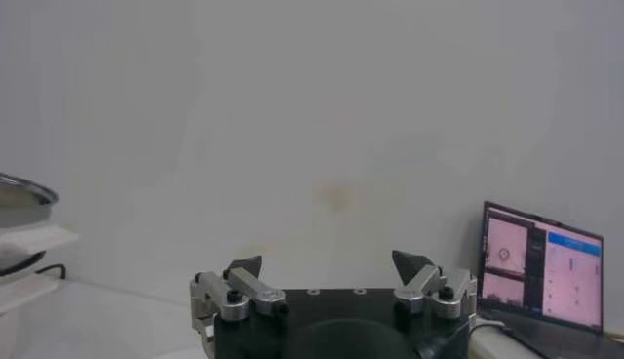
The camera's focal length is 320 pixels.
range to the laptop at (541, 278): 77 centimeters
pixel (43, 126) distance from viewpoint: 67 centimeters
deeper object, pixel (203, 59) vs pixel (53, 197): pixel (203, 59)
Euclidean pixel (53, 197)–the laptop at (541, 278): 98 centimeters
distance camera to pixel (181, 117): 70 centimeters
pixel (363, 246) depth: 77 centimeters
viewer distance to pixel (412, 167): 78 centimeters
